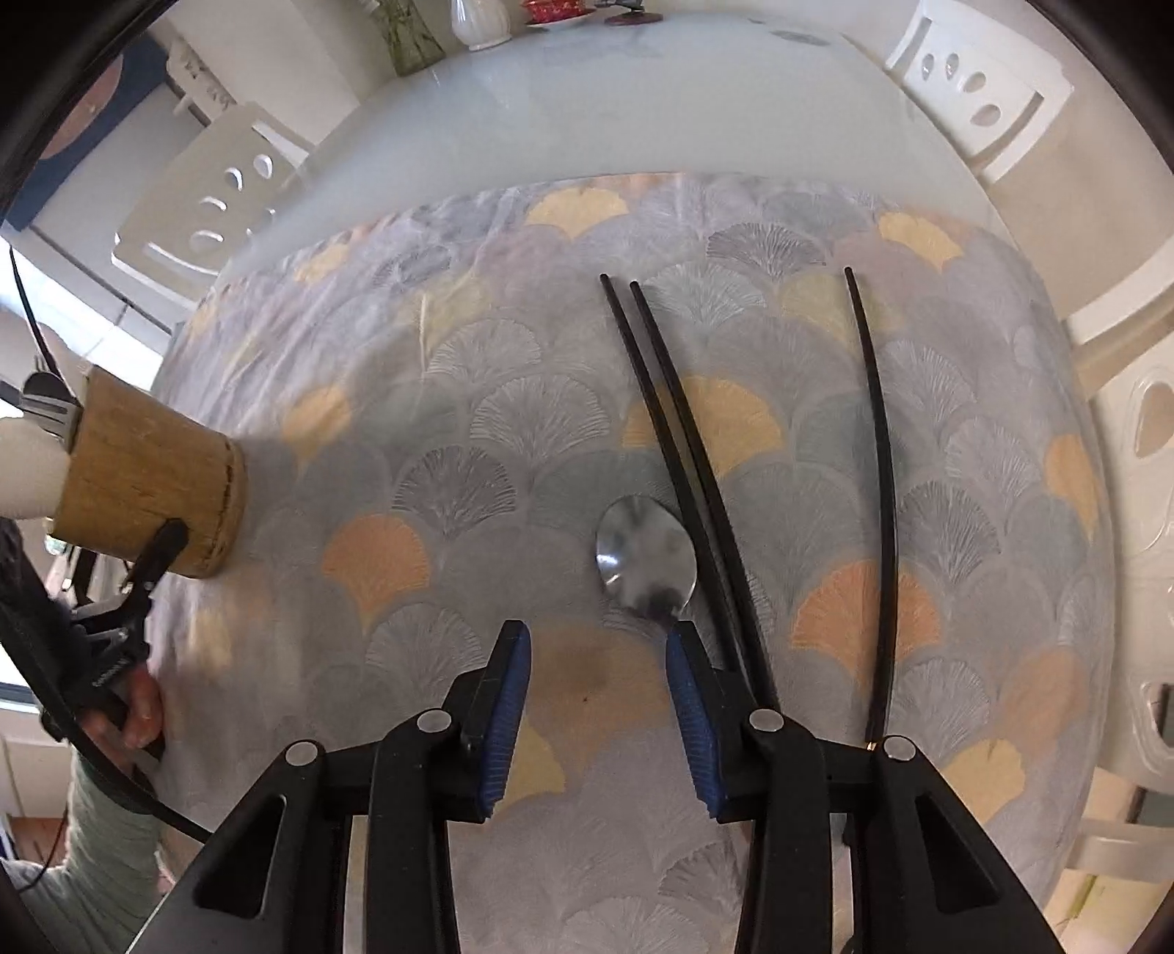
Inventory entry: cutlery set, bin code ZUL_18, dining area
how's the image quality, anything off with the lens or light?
wide-angle distortion, dark corners, decent light, a bit soft
Judging by the image, how wide do you think the object @ (646,557) is? Write numbers in words.
Four centimetres
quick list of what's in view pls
chopsticks, spoon, wooden holder, tablecloth, white chairs, gripper, someone's hand
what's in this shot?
A black gripper with blue pads is over a dining table with a patterned cloth, where a spoon and three black chopsticks lie near a wooden holder.
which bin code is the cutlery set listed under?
The cutlery set is listed under bin code ZUL_18.
